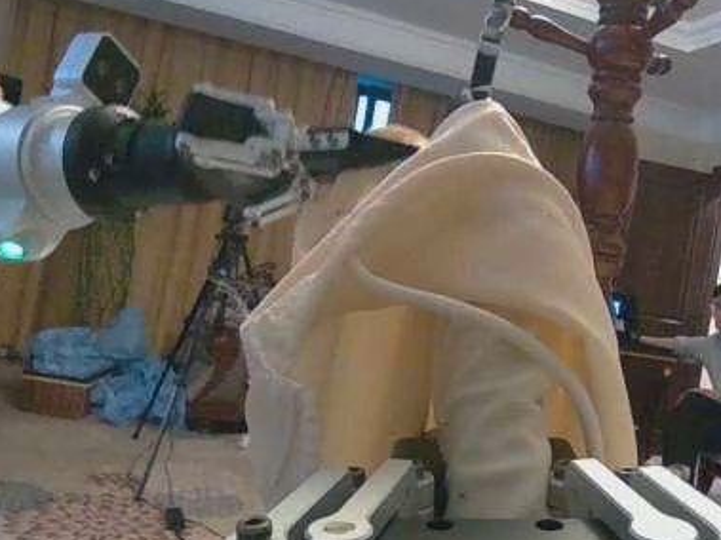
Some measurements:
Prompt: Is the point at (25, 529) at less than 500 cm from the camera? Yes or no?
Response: Yes

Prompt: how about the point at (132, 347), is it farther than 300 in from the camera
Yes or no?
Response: No

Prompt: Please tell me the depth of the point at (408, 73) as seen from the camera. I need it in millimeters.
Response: Somewhere near 4807 mm.

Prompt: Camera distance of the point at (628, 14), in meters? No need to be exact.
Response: Its depth is about 0.98 m.

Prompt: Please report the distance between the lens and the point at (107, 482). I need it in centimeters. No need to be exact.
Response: 297 cm.

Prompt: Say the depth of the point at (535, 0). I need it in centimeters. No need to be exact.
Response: I'd estimate 375 cm.

